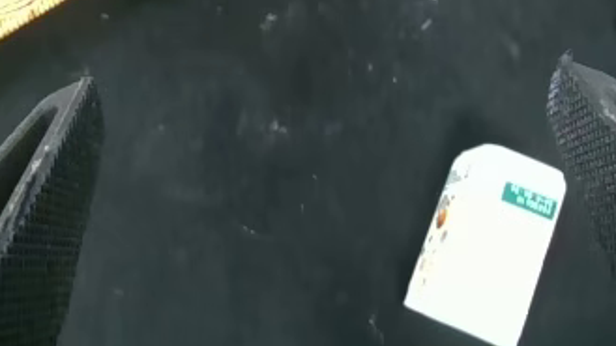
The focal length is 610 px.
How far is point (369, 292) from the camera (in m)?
0.286
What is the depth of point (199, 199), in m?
0.292
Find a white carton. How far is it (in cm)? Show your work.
Location: (478, 272)
Edge pixels: (458, 327), (519, 154)
Size in pixels = sqrt((519 - 458)**2 + (327 - 154)**2) = 183 px
Physical size ~ 7.8 cm
Distance from the camera = focal length * physical size / size in pixels = 610 * 7.8 / 183 = 26.0 cm
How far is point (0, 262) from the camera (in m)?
0.074
